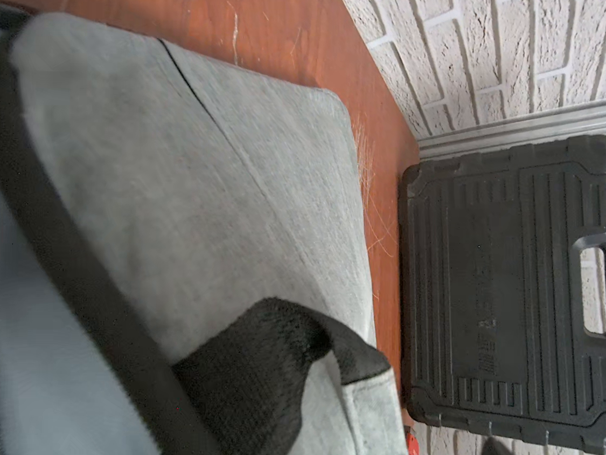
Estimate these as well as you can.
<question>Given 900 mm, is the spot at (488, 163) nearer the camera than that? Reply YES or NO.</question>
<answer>YES</answer>
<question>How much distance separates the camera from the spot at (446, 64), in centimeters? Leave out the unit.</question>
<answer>52.9</answer>
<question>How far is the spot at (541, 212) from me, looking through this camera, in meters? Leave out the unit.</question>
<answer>0.430</answer>
